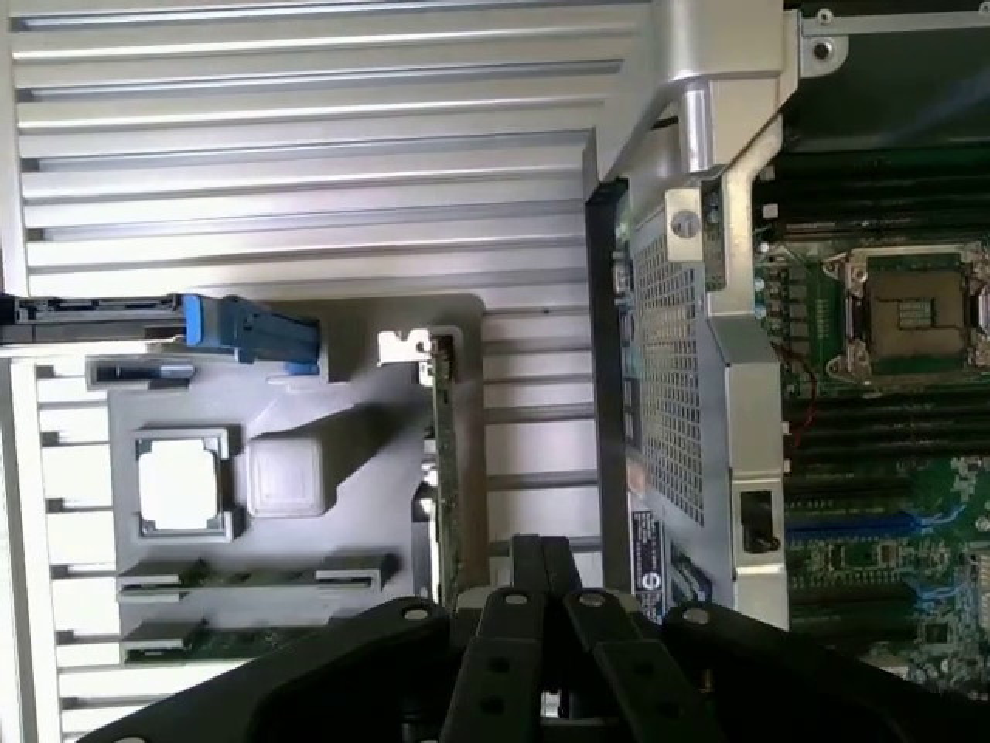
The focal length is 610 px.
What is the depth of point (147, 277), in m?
0.356
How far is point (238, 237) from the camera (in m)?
0.357
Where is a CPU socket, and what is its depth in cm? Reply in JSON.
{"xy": [916, 324], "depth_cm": 33.6}
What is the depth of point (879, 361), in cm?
33.7
